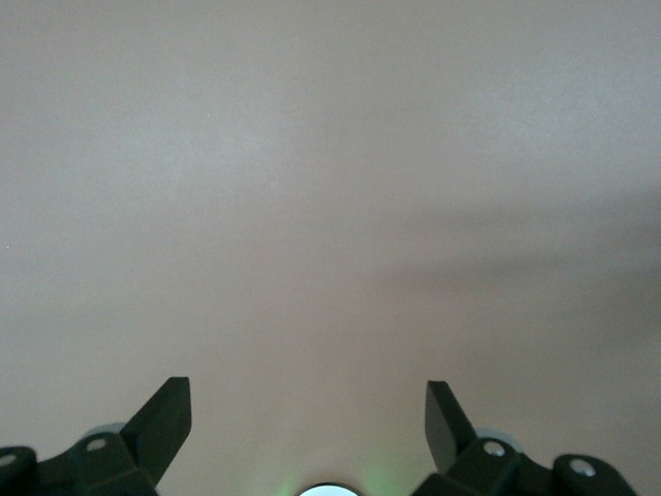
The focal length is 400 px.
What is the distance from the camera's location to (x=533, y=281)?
0.618m

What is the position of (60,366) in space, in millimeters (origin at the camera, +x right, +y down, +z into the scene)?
(-453, 189, 658)

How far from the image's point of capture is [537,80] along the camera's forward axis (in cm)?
56.6

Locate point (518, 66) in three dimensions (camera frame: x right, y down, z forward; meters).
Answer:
(0.263, -0.263, 0.563)

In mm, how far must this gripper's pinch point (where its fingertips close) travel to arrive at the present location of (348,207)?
460

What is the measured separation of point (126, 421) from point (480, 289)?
62.6 cm

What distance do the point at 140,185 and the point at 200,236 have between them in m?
0.117

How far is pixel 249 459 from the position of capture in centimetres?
68.3

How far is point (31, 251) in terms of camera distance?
624mm

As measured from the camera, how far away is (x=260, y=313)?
63.6 cm

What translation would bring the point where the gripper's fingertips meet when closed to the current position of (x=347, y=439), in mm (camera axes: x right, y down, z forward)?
(34, 254, 509)

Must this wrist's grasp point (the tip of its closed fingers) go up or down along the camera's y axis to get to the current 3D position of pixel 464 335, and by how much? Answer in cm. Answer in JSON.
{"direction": "down", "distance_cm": 7.0}

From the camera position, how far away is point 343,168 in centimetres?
59.4

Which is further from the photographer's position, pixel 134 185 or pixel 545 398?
pixel 545 398

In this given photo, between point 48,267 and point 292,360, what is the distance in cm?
41.5

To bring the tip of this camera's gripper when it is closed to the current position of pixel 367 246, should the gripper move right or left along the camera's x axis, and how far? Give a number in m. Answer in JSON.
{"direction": "right", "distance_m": 0.061}

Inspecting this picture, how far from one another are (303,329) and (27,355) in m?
0.461

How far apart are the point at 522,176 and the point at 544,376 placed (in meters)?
0.326

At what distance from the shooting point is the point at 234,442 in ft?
2.224

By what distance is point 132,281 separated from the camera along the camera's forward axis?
2.067 ft

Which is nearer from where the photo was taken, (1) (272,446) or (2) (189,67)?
(2) (189,67)

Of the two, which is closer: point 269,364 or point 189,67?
point 189,67

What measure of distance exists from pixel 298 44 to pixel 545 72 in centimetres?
35.3

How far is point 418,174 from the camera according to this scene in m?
0.593

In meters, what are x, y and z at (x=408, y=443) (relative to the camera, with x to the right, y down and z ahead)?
(0.126, 0.323, 0.672)
